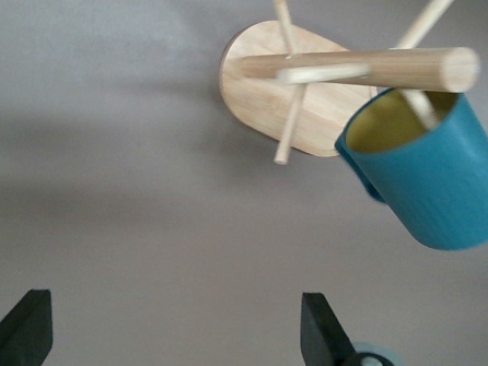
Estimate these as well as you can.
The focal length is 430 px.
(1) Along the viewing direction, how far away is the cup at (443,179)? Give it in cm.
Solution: 25.1
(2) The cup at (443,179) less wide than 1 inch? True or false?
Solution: false
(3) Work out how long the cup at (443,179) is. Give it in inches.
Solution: 4.4
